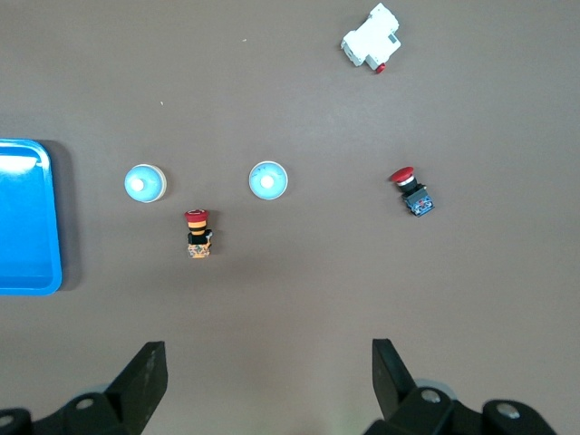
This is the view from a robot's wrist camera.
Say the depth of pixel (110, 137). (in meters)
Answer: approximately 0.580 m
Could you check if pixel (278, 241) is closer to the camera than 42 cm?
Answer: no
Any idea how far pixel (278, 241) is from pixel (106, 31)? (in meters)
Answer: approximately 0.435 m
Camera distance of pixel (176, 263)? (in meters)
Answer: approximately 0.617 m
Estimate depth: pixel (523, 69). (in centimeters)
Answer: approximately 55.1 cm
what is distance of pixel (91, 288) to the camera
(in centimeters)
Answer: approximately 62.8 cm
